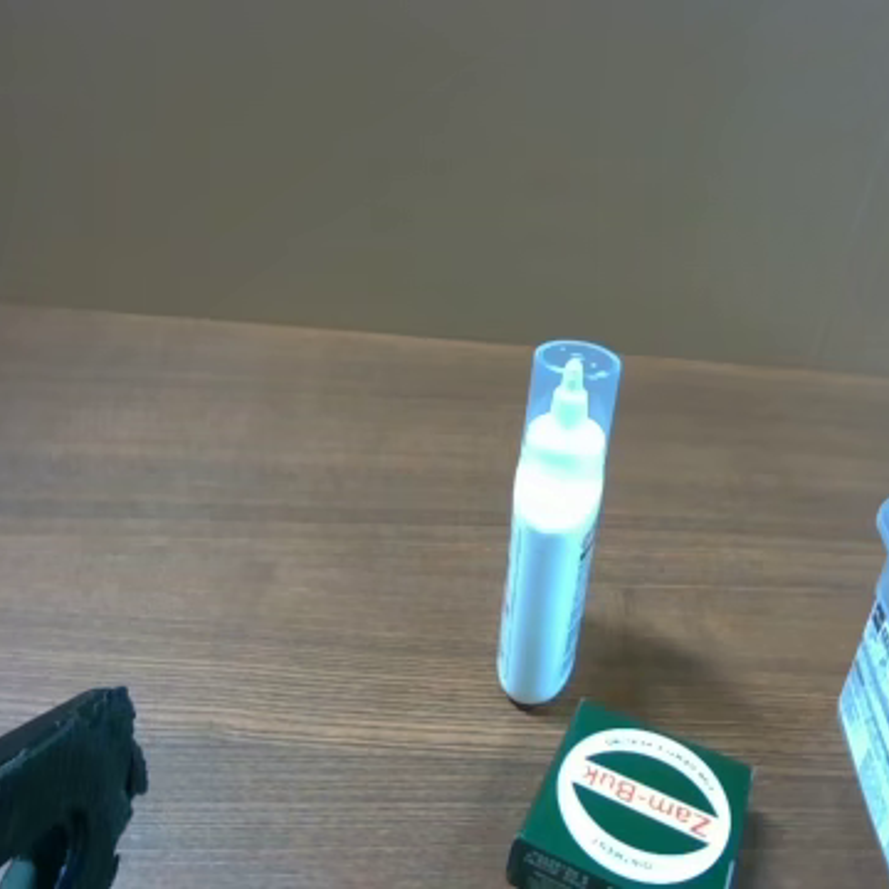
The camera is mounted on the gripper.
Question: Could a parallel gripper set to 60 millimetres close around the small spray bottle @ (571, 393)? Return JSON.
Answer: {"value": true}

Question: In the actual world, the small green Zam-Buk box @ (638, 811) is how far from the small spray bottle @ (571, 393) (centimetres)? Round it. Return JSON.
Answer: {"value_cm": 14}

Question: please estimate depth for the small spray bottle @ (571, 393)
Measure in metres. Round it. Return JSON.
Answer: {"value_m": 0.27}

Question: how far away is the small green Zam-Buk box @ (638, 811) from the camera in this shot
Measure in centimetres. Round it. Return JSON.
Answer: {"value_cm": 25}

